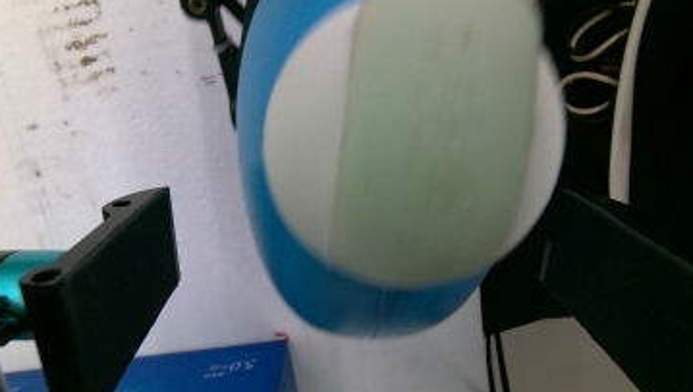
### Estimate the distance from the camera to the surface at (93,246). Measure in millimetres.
71 mm

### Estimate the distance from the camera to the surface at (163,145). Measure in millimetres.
276 mm

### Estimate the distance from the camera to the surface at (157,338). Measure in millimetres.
299 mm

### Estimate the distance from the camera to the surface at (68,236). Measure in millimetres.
283 mm

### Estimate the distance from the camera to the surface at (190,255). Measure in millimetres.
290 mm

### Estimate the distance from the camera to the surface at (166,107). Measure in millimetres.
271 mm

